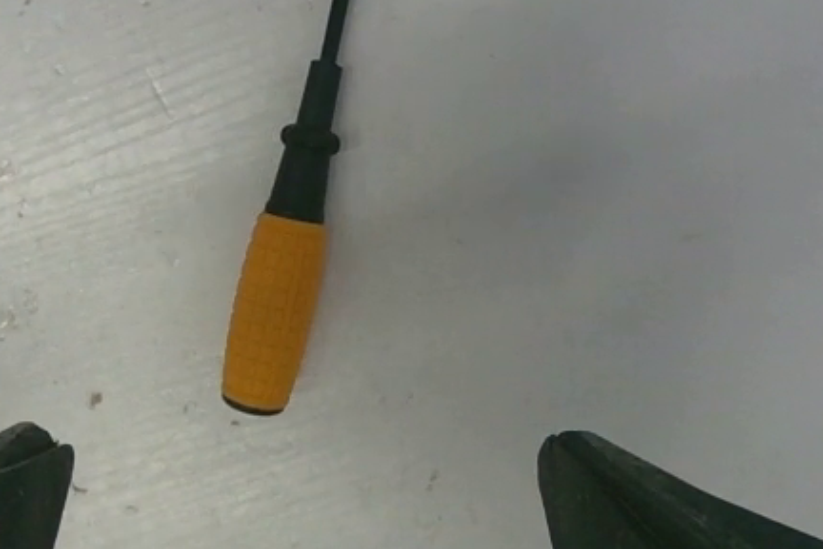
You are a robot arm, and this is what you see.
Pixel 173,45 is 0.0 in above the table.
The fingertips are 3.9 in off the table.
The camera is 9.4 in above the table.
